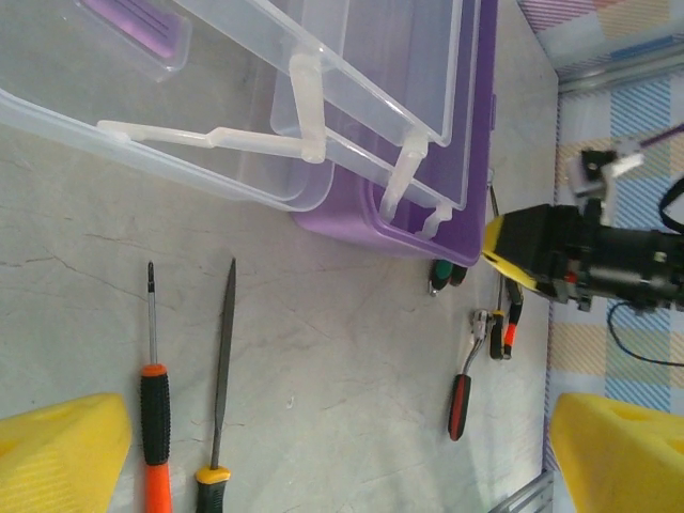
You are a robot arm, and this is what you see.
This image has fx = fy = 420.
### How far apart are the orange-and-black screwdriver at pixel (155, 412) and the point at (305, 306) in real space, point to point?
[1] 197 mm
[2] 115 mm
[2] 115 mm

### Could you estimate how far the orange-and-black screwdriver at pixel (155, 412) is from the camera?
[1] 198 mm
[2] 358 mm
[1] 198 mm

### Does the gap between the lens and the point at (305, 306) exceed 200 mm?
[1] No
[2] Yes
[2] Yes

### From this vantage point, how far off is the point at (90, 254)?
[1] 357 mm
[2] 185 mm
[2] 185 mm

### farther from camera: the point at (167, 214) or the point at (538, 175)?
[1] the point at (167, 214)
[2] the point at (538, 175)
[2] the point at (538, 175)

